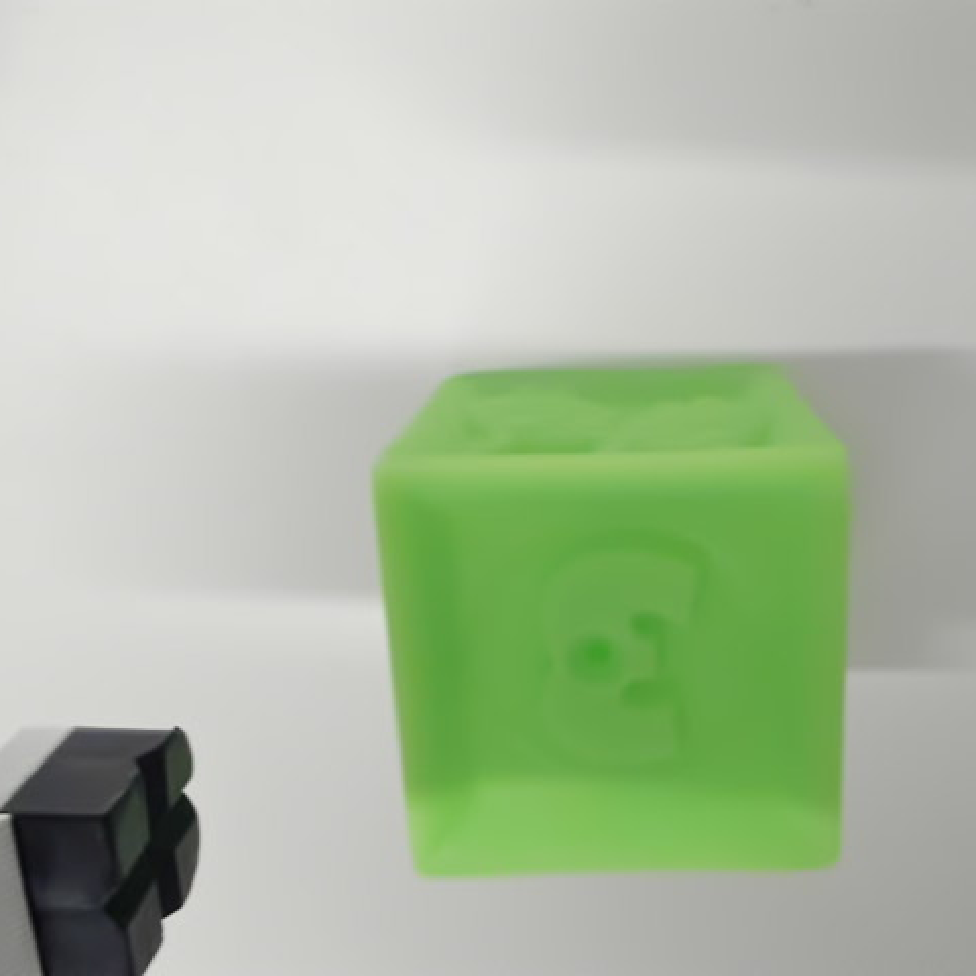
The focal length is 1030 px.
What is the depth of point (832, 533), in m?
0.115
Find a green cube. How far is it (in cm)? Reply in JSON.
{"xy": [615, 543], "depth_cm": 11.6}
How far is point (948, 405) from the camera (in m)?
0.162
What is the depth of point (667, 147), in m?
0.152
